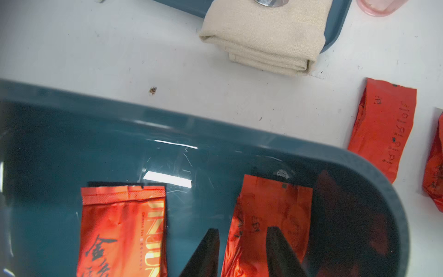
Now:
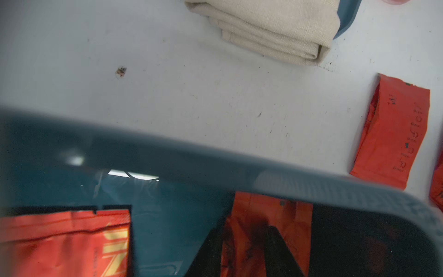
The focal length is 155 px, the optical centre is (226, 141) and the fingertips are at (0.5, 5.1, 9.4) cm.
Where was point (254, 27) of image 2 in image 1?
[253, 50]
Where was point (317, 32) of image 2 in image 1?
[303, 50]
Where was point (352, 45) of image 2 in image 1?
[341, 55]
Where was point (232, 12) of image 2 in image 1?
[235, 40]
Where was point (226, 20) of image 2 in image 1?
[231, 46]
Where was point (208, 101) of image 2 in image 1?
[218, 109]
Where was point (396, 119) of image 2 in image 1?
[382, 117]
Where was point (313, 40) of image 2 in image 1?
[300, 56]
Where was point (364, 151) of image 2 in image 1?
[354, 146]
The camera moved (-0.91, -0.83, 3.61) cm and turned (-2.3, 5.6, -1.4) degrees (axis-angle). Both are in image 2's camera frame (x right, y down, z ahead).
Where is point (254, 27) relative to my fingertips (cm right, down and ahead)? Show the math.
In image 1: (253, 50)
Lens distortion: small
Without the rotation = (253, 50) rotated by (2.3, -5.6, 1.4) degrees = (240, 43)
Parallax in y = 43 - 27 = 16 px
Pixels from centre = 43 - 141 = -98 px
Depth = (focal length × move down - pixels from centre × move ahead) / parallax = (155 × (-0.83) - (-98) × 3.61) / 16 = (-128.65 - (-353.78)) / 16 = 225.13 / 16 = 14.1 cm
Right of the camera ≈ 2.5 cm
Down from the camera ≈ -9.7 cm
Offset = (right, down, depth) - fingertips = (2.5, -9.7, 14.1) - (0.5, 5.1, 9.4) = (2.0, -14.8, 4.7) cm
Between the fingers? no
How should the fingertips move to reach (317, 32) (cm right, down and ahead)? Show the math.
In image 1: (303, 50)
Lens distortion: small
Without the rotation = (303, 50) rotated by (2.3, -5.6, 1.4) degrees = (289, 47)
Parallax in x = 289 - 317 = -28 px
Pixels from centre = 289 - 226 = 63 px
Depth = (focal length × move right - pixels from centre × move ahead) / parallax = (155 × (-0.91) - 63 × 3.61) / (-28) = (-141.05 - 227.43) / (-28) = -368.48 / (-28) = 13.2 cm
Right of the camera ≈ 7.8 cm
Down from the camera ≈ -8.7 cm
Offset = (right, down, depth) - fingertips = (7.8, -8.7, 13.2) - (0.5, 5.1, 9.4) = (7.3, -13.8, 3.8) cm
Between the fingers? no
